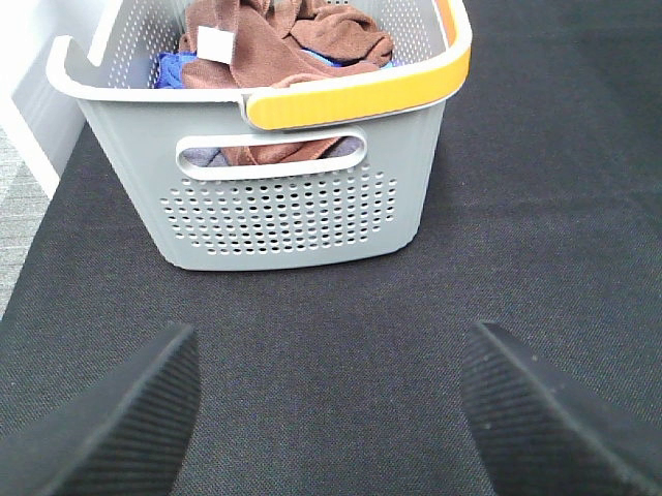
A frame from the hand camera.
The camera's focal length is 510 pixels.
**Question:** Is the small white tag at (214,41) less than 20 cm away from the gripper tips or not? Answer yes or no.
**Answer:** No

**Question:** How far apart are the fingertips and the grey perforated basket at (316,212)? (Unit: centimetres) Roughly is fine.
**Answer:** Approx. 26 cm

